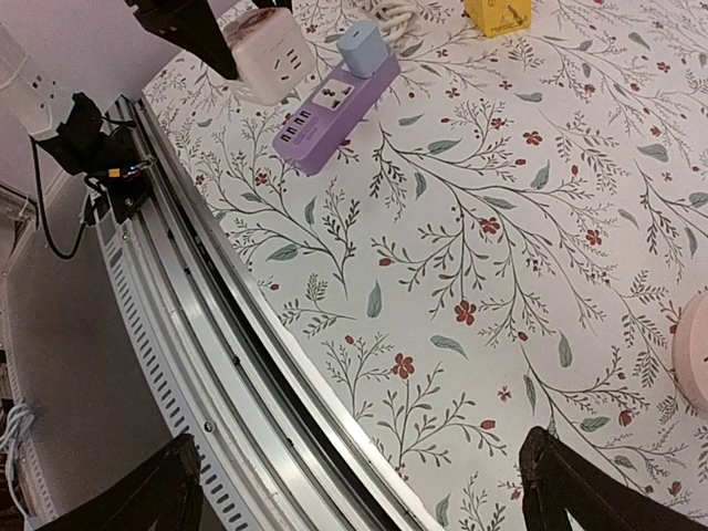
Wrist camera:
For an observer opposite the camera and looking at it, does the small yellow cube at (498, 17) appear to the right of the white cube adapter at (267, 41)? -> no
Tap the white cube adapter on its right side, camera view. Does the white cube adapter end up closer or farther, relative to the small yellow cube at (498, 17)? -> farther
Dragging the floral table cover at (485, 271) to the right in the image: toward the centre or away from the centre? -> away from the centre
Scanning upward from the bottom edge of the image, which of the purple power strip or the small yellow cube at (498, 17) do you hit last? -> the small yellow cube
If pixel size alone were used to judge real size, would that method overestimate or underestimate the white cube adapter relative to the purple power strip? -> overestimate
